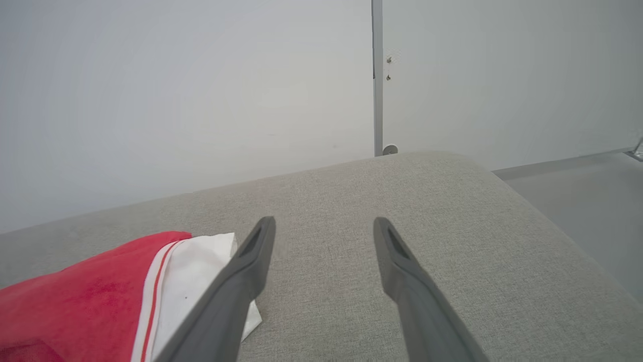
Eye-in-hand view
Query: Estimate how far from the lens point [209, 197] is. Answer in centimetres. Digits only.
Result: 42.0
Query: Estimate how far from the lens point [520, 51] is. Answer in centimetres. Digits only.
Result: 56.9
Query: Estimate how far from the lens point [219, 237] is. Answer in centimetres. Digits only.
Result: 24.4
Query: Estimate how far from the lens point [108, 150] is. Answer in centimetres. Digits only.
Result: 53.3
